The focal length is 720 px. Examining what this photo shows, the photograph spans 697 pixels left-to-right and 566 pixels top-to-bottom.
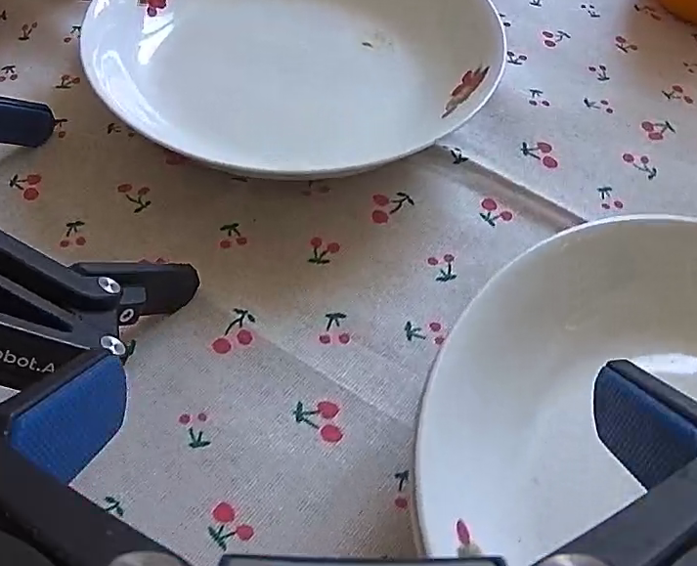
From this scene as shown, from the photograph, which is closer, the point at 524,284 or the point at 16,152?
the point at 524,284

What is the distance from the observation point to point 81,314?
0.627 ft

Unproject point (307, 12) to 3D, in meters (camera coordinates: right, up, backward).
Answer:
(-0.022, 0.138, -0.356)

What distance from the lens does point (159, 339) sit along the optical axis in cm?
24.4

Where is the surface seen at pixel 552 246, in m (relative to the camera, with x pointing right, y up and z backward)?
(0.065, 0.011, -0.228)

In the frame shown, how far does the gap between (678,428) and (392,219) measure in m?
0.19

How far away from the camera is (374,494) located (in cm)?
21.8

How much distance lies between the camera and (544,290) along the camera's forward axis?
23.1 centimetres

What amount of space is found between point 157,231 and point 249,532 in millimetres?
120

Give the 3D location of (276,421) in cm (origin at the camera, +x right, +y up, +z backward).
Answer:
(-2.3, -4.5, -23.0)

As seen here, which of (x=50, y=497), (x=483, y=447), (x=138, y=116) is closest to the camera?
(x=50, y=497)

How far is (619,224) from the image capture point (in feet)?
0.77

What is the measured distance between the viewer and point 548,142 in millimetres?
311

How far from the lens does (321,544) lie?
0.681 feet

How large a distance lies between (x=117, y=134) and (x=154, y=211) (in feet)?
0.16

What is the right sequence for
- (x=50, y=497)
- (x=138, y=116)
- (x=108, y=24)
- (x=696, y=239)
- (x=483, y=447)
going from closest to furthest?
(x=50, y=497) → (x=483, y=447) → (x=696, y=239) → (x=138, y=116) → (x=108, y=24)

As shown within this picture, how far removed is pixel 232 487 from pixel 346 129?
0.16 metres

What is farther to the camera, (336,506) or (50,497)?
(336,506)

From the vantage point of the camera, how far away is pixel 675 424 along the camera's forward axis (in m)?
0.10

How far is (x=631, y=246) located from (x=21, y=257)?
19.4 cm

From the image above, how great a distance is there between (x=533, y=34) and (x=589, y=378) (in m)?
0.20

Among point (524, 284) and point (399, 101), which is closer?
point (524, 284)

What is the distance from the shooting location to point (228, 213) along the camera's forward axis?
278 millimetres
